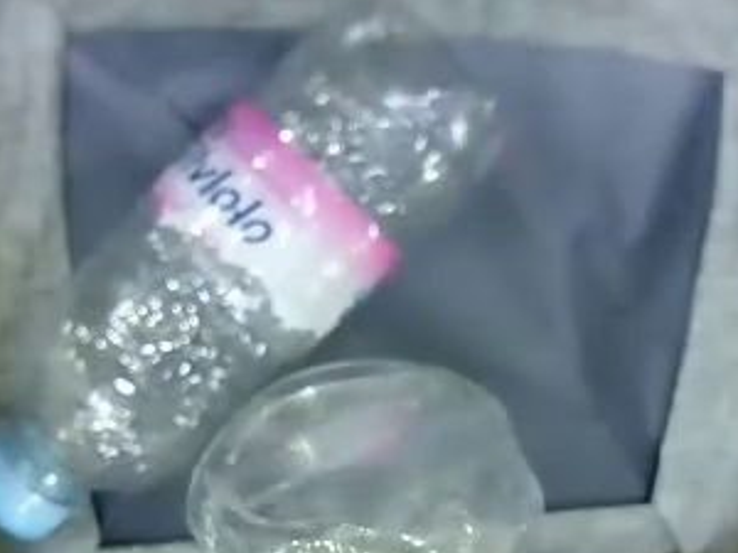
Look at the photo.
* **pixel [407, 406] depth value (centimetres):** 13
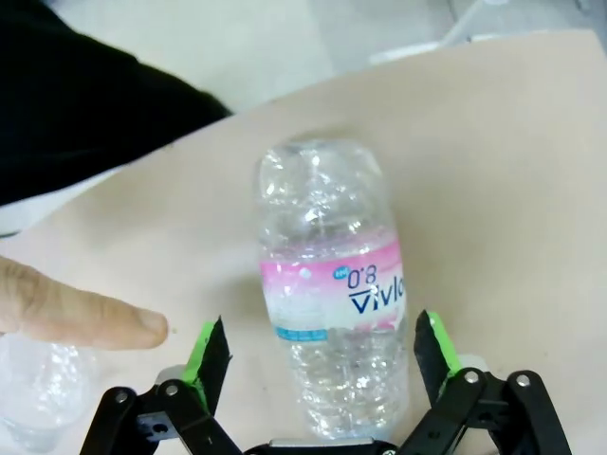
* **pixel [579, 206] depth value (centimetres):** 14
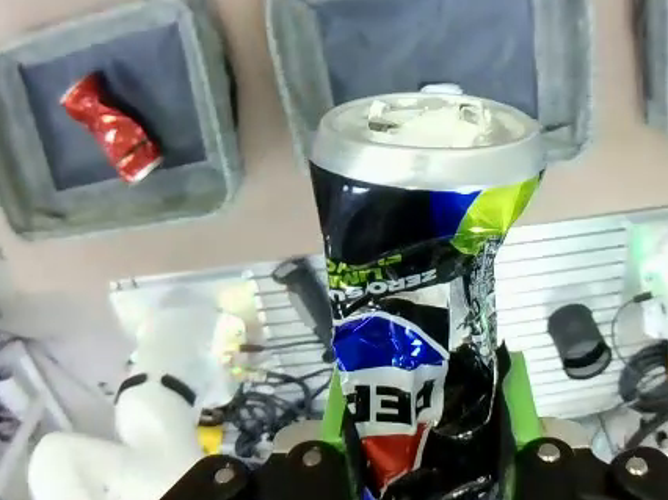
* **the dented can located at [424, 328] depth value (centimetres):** 11
